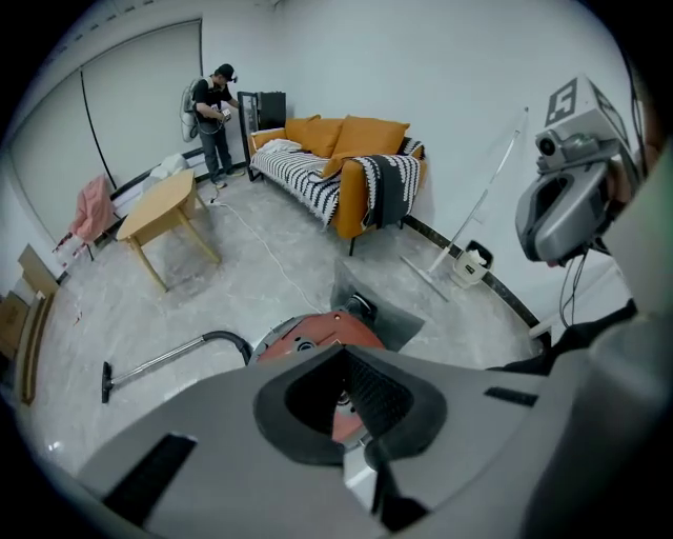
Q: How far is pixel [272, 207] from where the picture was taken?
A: 131.6 cm
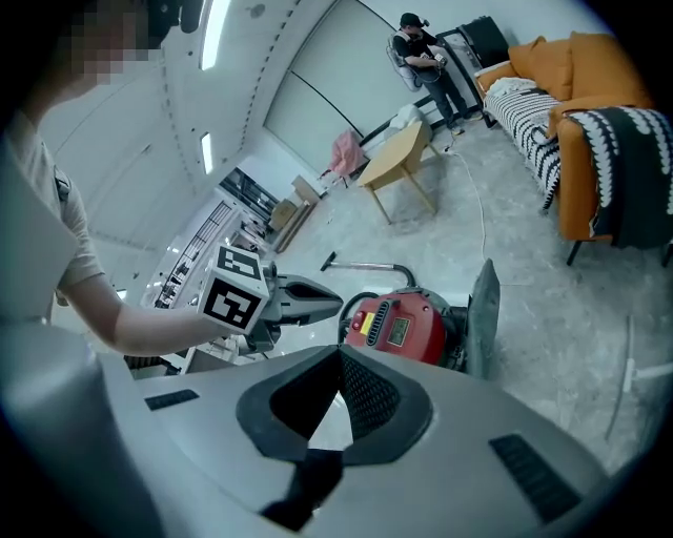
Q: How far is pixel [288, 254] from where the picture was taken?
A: 352.6 cm
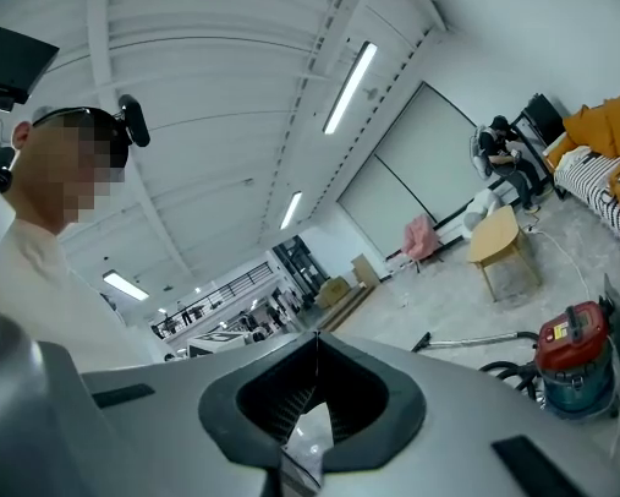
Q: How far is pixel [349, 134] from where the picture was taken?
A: 319.8 cm
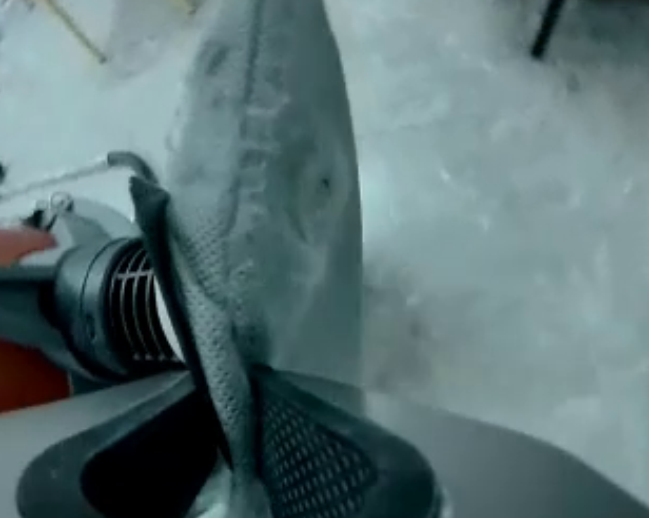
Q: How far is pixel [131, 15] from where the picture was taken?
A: 81.7 cm
